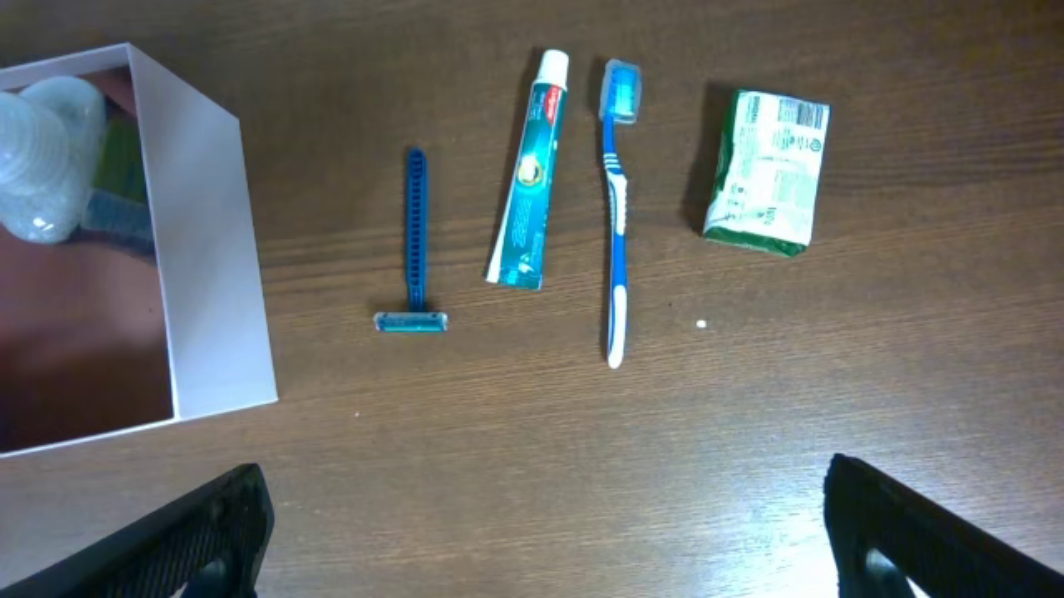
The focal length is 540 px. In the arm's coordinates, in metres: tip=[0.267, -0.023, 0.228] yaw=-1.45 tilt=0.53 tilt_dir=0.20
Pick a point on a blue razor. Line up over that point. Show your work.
Blue razor: at (419, 321)
Going straight down, the gripper lands at: (548, 393)
Error right in the picture ≈ -0.077 m
Error up in the picture ≈ 0.044 m
Picture right, in the arm's axes = (cos(yaw), sin(yaw)) = (cos(-1.45), sin(-1.45)) = (0.121, -0.993)
Picture up, in the arm's axes = (-sin(yaw), cos(yaw)) = (0.993, 0.121)
Move = error right · picture right + error up · picture up = -0.077 · (0.121, -0.993) + 0.044 · (0.993, 0.121) = (0.034, 0.082) m
Goal = tip + move = (0.267, -0.023) + (0.034, 0.082) = (0.301, 0.059) m
Distance to move = √(0.034² + 0.082²) = 0.089 m
Already lined up (within 0.02 m)? 0.089 ≥ 0.02, so no
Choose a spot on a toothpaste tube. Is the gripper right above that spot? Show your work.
Toothpaste tube: at (516, 266)
Going straight down, the gripper lands at: (548, 393)
Error right in the picture ≈ -0.019 m
Error up in the picture ≈ 0.077 m
Picture right, in the arm's axes = (cos(yaw), sin(yaw)) = (cos(-1.45), sin(-1.45)) = (0.121, -0.993)
Picture up, in the arm's axes = (-sin(yaw), cos(yaw)) = (0.993, 0.121)
Move = error right · picture right + error up · picture up = -0.019 · (0.121, -0.993) + 0.077 · (0.993, 0.121) = (0.074, 0.028) m
Goal = tip + move = (0.267, -0.023) + (0.074, 0.028) = (0.341, 0.005) m
Distance to move = √(0.074² + 0.028²) = 0.079 m
Lined up (within 0.02 m)? 0.079 ≥ 0.02, so no
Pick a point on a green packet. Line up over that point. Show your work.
Green packet: at (758, 216)
Going straight down, the gripper lands at: (548, 393)
Error right in the picture ≈ 0.119 m
Error up in the picture ≈ 0.101 m
Picture right, in the arm's axes = (cos(yaw), sin(yaw)) = (cos(-1.45), sin(-1.45)) = (0.121, -0.993)
Picture up, in the arm's axes = (-sin(yaw), cos(yaw)) = (0.993, 0.121)
Move = error right · picture right + error up · picture up = 0.119 · (0.121, -0.993) + 0.101 · (0.993, 0.121) = (0.115, -0.106) m
Goal = tip + move = (0.267, -0.023) + (0.115, -0.106) = (0.382, -0.129) m
Distance to move = √(0.115² + (-0.106)²) = 0.156 m
Already lined up (within 0.02 m)? 0.156 ≥ 0.02, so no
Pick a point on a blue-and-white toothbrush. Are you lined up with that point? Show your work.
Blue-and-white toothbrush: at (622, 82)
Going straight down, the gripper lands at: (548, 393)
Error right in the picture ≈ 0.046 m
Error up in the picture ≈ 0.191 m
Picture right, in the arm's axes = (cos(yaw), sin(yaw)) = (cos(-1.45), sin(-1.45)) = (0.121, -0.993)
Picture up, in the arm's axes = (-sin(yaw), cos(yaw)) = (0.993, 0.121)
Move = error right · picture right + error up · picture up = 0.046 · (0.121, -0.993) + 0.191 · (0.993, 0.121) = (0.195, -0.023) m
Goal = tip + move = (0.267, -0.023) + (0.195, -0.023) = (0.462, -0.046) m
Distance to move = √(0.195² + (-0.023)²) = 0.196 m
Lined up (within 0.02 m)? 0.196 ≥ 0.02, so no
